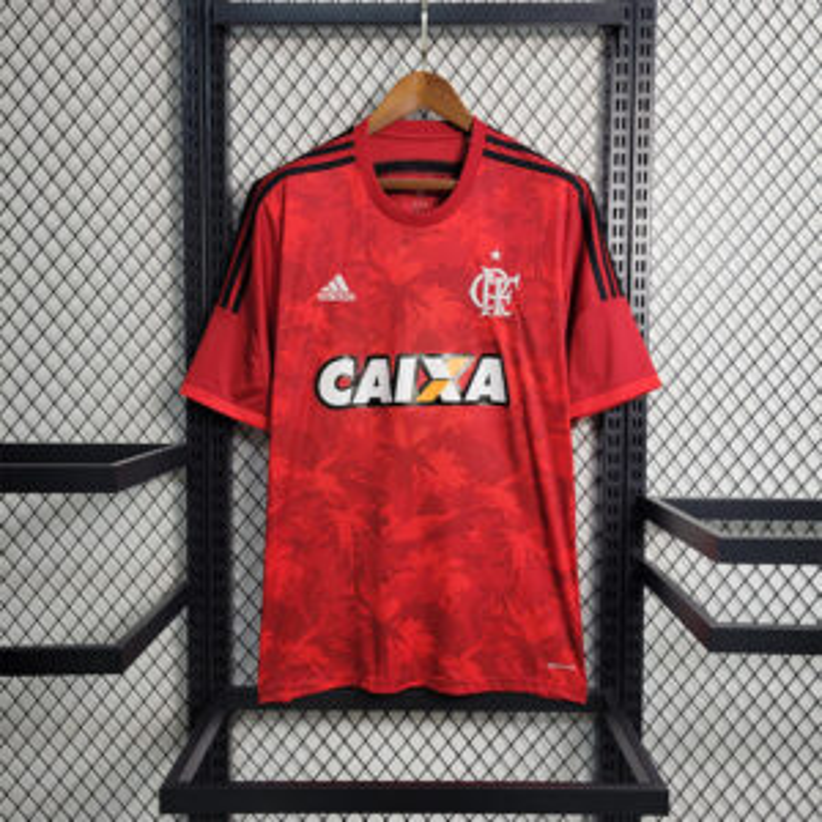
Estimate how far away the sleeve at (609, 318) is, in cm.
111.0
